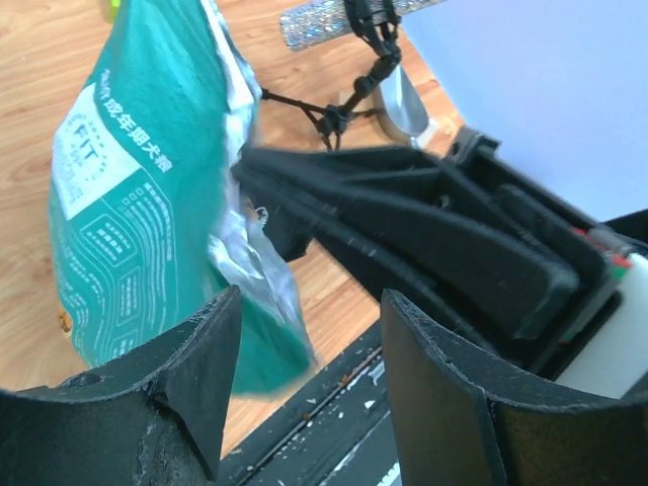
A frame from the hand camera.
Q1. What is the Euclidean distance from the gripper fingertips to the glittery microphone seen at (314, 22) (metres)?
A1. 0.353 metres.

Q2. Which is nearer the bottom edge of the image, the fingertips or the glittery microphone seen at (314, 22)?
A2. The fingertips.

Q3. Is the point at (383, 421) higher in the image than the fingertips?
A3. No.

